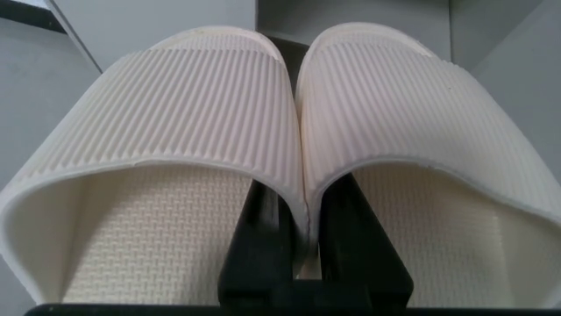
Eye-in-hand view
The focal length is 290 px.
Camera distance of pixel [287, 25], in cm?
45.5cm
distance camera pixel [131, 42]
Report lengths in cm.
41.3cm
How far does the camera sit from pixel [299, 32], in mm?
451mm
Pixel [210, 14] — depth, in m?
0.344m
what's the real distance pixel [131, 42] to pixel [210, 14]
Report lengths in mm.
149mm
